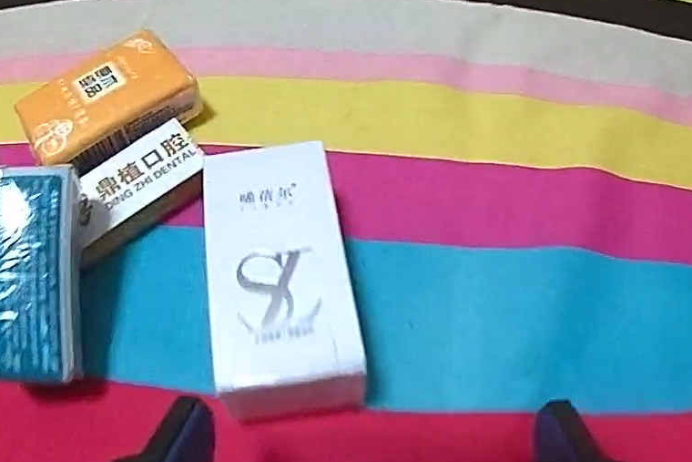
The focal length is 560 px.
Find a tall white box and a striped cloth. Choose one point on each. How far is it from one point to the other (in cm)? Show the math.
Tall white box: at (283, 311), depth ~ 15.2 cm
Striped cloth: at (647, 89), depth ~ 26.5 cm
Gap across the image ~ 20.1 cm
Depth gap = 26.5 - 15.2 = 11.3 cm
Straight-line distance = sqrt(gap across the image**2 + depth gap**2) = sqrt(20.1**2 + 11.3**2) = 23.1 cm
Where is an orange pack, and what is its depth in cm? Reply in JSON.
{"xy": [101, 106], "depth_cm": 20.1}
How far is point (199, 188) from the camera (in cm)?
21.0
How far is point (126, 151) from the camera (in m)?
0.203
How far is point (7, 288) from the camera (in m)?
0.148
